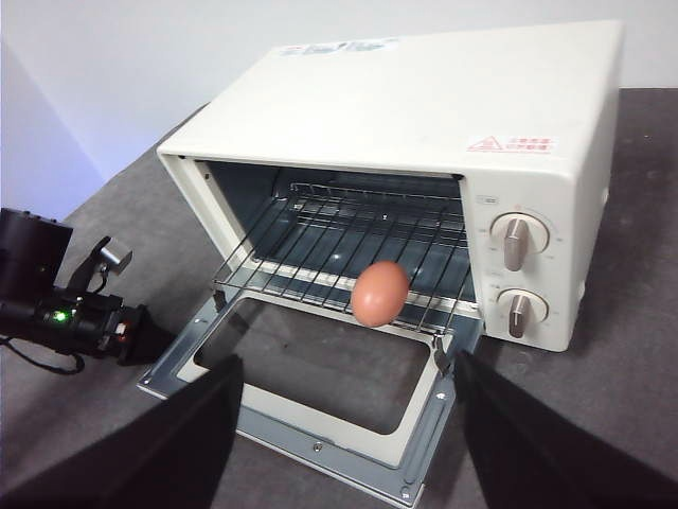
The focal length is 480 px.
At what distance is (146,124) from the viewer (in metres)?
1.127

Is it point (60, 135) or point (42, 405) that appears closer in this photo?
point (42, 405)

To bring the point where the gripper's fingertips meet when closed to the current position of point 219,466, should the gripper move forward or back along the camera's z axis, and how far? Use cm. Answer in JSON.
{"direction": "back", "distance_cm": 1.8}

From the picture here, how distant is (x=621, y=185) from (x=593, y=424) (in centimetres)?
29.2

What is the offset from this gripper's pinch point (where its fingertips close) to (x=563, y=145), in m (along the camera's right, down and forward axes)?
(0.127, -0.093, 0.161)

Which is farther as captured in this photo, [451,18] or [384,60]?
[451,18]

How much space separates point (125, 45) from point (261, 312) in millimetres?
741

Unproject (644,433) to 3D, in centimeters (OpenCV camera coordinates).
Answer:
(21.7, 13.1, 34.9)

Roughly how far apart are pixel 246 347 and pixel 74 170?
3.445ft

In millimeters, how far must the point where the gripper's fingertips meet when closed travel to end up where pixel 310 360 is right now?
367

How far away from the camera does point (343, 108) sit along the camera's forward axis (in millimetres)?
395

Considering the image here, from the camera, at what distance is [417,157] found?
0.316 m

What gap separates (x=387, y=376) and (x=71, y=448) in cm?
32.5

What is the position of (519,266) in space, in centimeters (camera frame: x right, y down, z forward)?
(11.2, 0.9, 31.2)

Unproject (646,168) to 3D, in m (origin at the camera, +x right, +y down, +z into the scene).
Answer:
(0.338, -0.096, 0.542)

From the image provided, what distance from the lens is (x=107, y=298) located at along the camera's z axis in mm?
473

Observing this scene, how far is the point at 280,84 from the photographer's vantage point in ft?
1.537

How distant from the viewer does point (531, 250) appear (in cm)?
31.7

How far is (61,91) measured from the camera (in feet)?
3.853

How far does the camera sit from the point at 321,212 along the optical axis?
59.2 cm

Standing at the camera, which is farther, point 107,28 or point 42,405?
point 107,28

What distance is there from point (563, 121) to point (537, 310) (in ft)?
0.447

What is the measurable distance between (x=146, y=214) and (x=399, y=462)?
58.5 cm

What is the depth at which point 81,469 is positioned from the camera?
0.072m

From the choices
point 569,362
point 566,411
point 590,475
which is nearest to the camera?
point 590,475

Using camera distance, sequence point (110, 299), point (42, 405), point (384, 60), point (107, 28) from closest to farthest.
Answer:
point (384, 60) < point (110, 299) < point (42, 405) < point (107, 28)

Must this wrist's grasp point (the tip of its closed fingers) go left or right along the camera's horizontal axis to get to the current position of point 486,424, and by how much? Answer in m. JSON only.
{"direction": "right", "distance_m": 0.027}
